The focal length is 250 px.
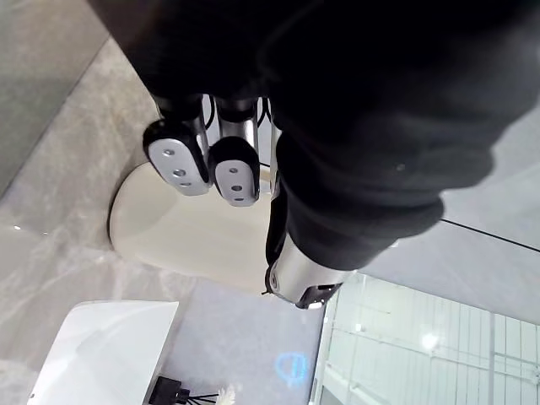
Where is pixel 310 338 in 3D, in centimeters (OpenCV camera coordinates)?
(7.9, 28.6, 57.2)

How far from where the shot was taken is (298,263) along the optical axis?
0.085 m

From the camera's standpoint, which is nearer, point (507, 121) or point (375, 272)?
point (507, 121)

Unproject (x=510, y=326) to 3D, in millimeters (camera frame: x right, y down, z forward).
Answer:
(658, 319, 702)

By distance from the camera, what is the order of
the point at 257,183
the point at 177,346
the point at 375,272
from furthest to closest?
the point at 375,272, the point at 177,346, the point at 257,183

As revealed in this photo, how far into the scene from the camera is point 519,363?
0.683m

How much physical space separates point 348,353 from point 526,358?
0.536 meters

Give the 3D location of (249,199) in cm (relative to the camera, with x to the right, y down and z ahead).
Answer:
(-1.3, -0.6, 12.4)

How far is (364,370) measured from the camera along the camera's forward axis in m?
0.607

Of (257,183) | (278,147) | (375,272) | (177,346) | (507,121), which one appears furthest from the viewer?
(375,272)

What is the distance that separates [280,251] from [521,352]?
973mm

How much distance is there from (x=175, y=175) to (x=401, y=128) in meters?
0.093

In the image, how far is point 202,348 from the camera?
0.529m

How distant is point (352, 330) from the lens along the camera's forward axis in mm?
619

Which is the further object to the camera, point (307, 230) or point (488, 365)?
point (488, 365)

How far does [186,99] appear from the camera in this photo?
87 millimetres

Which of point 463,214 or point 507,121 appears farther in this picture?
point 463,214

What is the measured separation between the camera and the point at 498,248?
73.8 cm

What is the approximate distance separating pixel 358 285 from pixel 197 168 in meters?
0.627

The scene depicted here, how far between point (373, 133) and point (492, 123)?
0.80 inches

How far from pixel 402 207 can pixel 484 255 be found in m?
0.886

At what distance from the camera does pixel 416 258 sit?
2.251 feet

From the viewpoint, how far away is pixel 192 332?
0.534 metres
